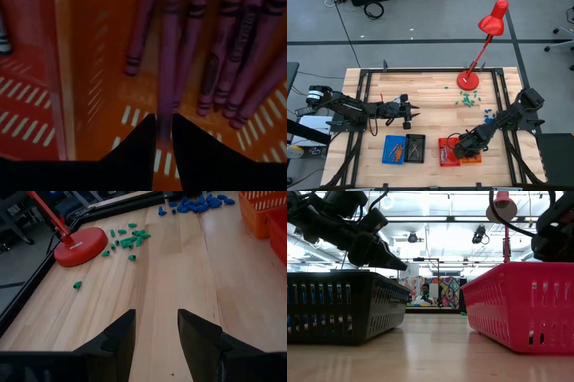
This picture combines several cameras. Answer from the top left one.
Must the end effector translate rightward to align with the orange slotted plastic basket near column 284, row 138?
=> Yep
